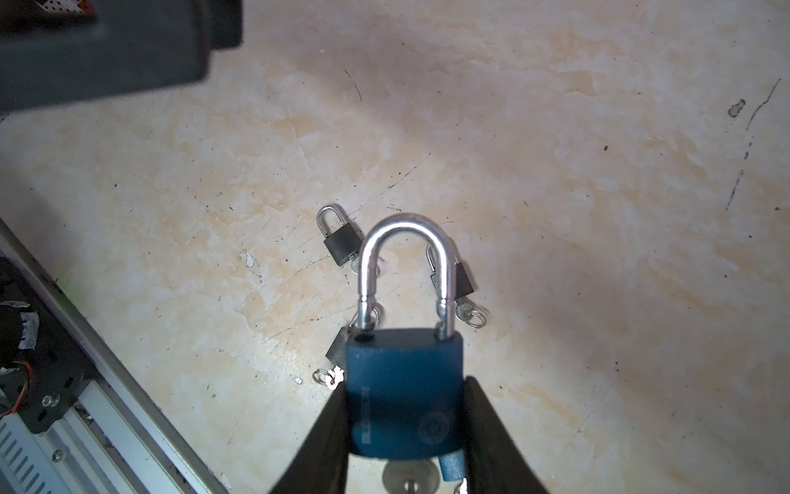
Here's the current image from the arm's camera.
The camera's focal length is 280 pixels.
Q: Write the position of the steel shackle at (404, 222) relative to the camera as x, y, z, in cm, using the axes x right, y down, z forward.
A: [0.1, -0.6, 8.7]
